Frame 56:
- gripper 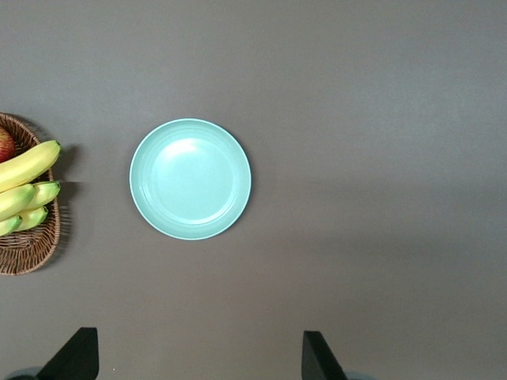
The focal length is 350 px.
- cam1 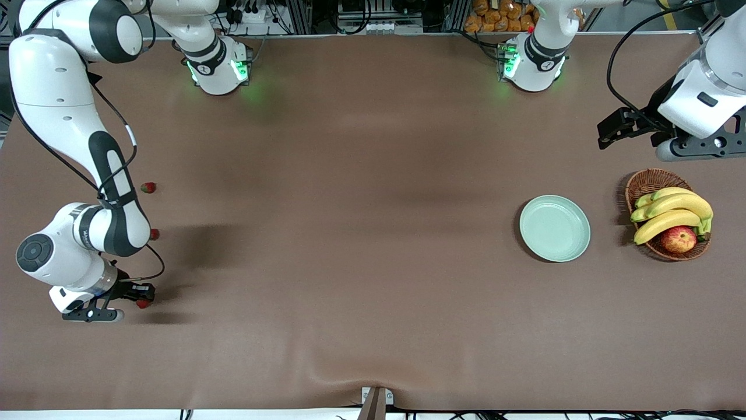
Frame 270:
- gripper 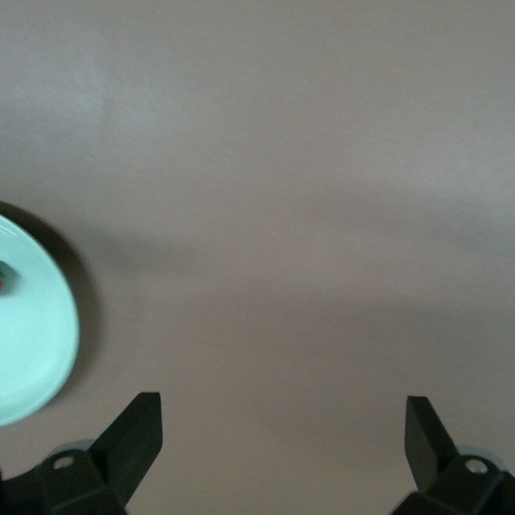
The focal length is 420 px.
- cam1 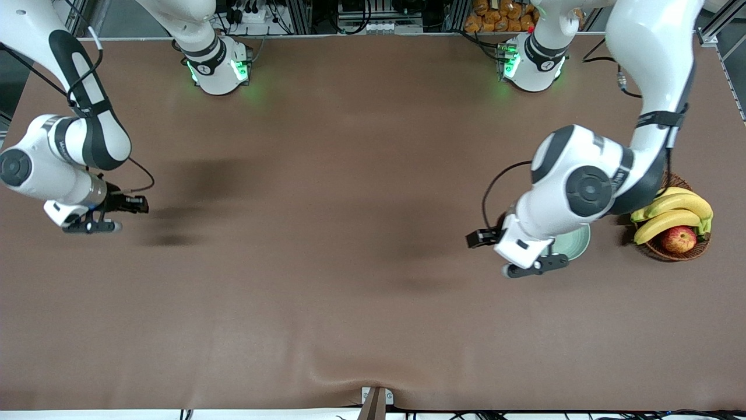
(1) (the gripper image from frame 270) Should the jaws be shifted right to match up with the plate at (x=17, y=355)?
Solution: No
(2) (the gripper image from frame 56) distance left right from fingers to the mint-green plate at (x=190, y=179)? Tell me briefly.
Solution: 4.4 centimetres left to line up with the mint-green plate at (x=190, y=179).
